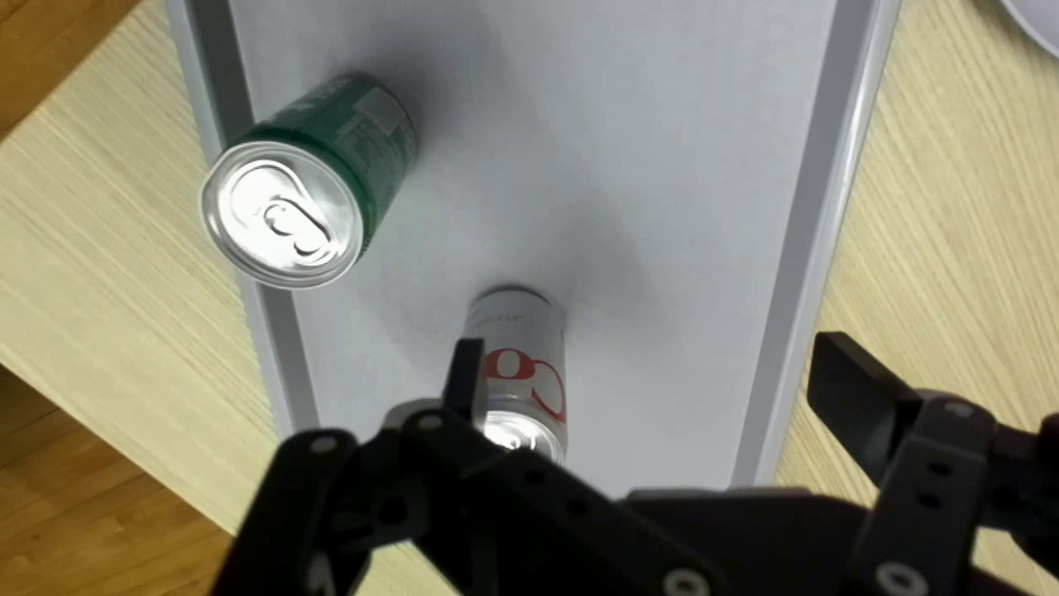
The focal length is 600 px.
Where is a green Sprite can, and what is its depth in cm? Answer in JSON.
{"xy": [365, 141], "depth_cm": 22.0}
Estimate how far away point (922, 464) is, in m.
0.09
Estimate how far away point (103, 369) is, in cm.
36.9
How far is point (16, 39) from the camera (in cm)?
101.4
